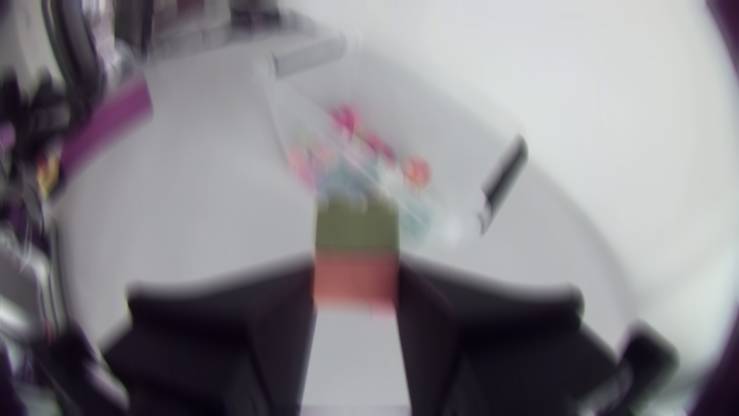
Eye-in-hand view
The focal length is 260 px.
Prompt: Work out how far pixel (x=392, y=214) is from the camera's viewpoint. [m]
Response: 0.094 metres

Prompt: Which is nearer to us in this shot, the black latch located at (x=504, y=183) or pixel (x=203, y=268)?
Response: the black latch located at (x=504, y=183)

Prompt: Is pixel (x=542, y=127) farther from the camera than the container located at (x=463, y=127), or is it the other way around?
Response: pixel (x=542, y=127)

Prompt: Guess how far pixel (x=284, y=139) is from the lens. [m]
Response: 0.327 metres

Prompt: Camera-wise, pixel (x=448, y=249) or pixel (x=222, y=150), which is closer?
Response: pixel (x=448, y=249)

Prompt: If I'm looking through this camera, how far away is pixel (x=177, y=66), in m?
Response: 0.577 metres

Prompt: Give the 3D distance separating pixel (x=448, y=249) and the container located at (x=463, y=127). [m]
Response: 0.168 metres

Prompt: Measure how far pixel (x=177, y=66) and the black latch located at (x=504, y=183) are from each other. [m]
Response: 0.851 metres

